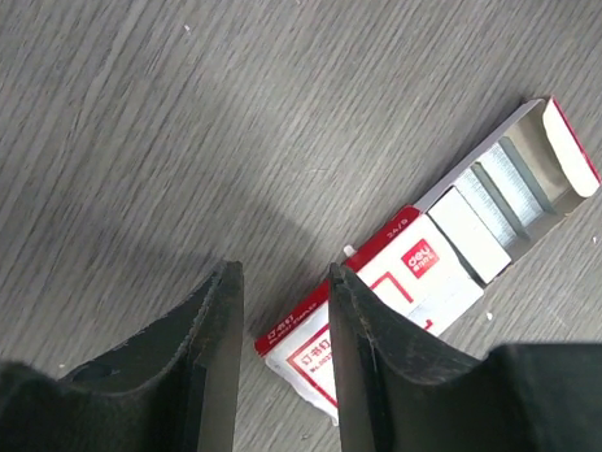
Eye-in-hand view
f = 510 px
Query: What's the distance from my viewpoint to the point at (448, 313)? Report lengths in centimeters.
Result: 16.9 cm
Query: Tell me the distance between the camera and the point at (103, 360). Report lengths in centimeters.
Result: 8.0 cm
Query: Let me know the depth of the point at (404, 143). Report lengths in centimeters.
Result: 16.3 cm
Query: Estimate the camera's range to the point at (319, 39). Report lengths in centimeters.
Result: 14.8 cm
Query: how far is the point at (319, 39) from the point at (476, 286) in real life
Report lengths in centimeters.
Result: 9.4 cm
Query: what depth is the point at (300, 268) at
Report lengths in centimeters.
Result: 16.5 cm
Query: Report the point-to-point distance between the point at (100, 291) and the point at (448, 313). Report lengths in centimeters.
Result: 11.0 cm
Query: What depth would a depth sensor at the camera report for the point at (100, 291)? Report lengths in centimeters.
Result: 15.1 cm
